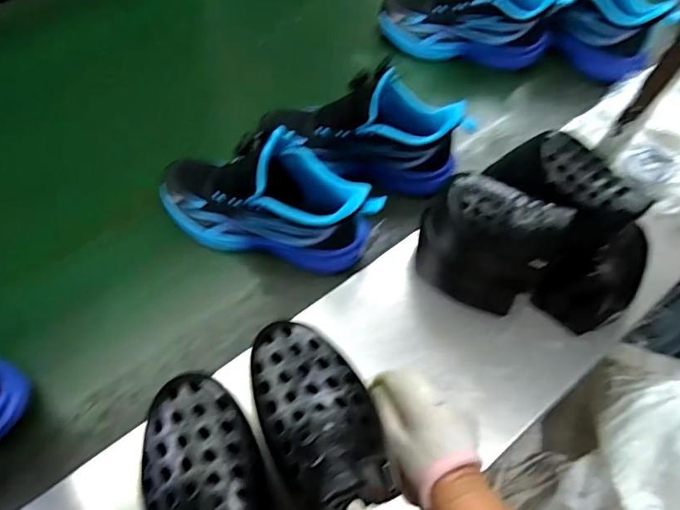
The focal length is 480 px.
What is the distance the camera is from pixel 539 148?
1.578ft

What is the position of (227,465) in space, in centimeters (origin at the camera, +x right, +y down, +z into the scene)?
(-7.4, 13.8, 31.4)

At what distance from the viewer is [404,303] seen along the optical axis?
56.4cm

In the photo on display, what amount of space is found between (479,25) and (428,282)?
0.44 meters

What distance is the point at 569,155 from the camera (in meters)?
0.47

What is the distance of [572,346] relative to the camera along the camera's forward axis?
535mm

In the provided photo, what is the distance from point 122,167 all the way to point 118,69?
0.21 m

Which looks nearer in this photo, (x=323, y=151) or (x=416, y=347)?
(x=416, y=347)

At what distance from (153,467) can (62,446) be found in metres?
0.22

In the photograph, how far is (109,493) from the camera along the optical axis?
0.45 m

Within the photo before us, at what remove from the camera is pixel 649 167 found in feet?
2.08

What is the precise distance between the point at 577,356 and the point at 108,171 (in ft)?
3.21

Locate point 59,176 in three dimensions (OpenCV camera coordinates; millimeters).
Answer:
(-575, -161, 969)

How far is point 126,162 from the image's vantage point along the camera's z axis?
108.3 cm

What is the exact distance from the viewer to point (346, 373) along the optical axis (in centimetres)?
36.5

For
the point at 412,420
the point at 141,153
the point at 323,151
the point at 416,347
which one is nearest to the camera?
the point at 412,420

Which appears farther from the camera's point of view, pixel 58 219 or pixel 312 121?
pixel 58 219

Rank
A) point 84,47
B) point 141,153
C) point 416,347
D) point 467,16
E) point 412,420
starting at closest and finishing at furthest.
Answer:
point 412,420
point 416,347
point 467,16
point 84,47
point 141,153

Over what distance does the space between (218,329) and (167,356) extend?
0.201 ft

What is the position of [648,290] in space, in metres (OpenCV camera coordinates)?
(0.380, 0.045, 0.611)

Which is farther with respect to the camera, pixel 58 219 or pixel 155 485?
pixel 58 219

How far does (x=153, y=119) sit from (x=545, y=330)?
955 mm

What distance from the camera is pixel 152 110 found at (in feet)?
3.60
